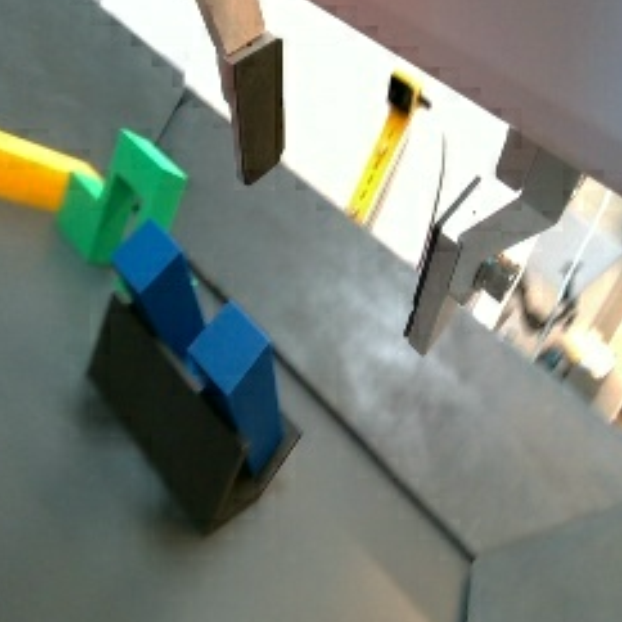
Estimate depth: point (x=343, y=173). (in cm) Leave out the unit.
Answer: 78.8
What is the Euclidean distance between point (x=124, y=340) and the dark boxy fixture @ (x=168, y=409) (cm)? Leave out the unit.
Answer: 4.7
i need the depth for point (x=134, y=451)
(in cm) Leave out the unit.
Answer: 24.0
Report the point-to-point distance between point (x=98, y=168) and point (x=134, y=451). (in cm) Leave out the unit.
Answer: 39.0
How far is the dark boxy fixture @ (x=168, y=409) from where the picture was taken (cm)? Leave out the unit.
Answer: 23.2
